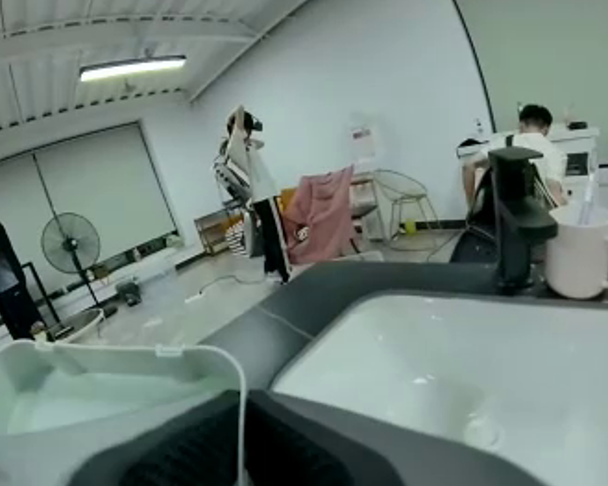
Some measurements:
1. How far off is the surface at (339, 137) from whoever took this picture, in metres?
3.083m
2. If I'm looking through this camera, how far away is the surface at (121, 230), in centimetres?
371.0cm
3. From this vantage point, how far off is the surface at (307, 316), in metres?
0.440m
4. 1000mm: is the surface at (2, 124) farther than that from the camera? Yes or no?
Yes
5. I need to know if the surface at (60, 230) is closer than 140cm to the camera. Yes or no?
No
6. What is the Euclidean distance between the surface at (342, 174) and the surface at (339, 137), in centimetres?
93.2cm
